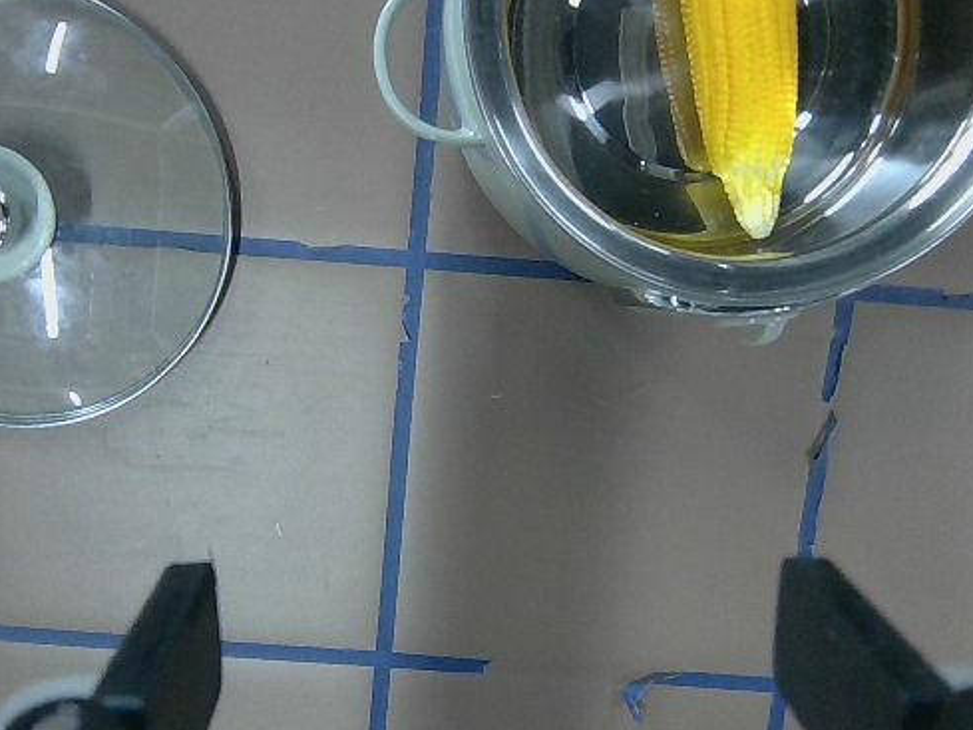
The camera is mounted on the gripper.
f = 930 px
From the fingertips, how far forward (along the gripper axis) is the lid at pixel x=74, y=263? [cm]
approximately 35.7 cm
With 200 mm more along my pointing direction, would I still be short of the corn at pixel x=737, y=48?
yes
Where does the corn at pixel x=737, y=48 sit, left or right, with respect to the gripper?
right
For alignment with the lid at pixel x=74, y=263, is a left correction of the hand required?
yes
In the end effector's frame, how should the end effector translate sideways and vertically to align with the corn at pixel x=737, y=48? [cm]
right 11.5 cm and up 12.0 cm
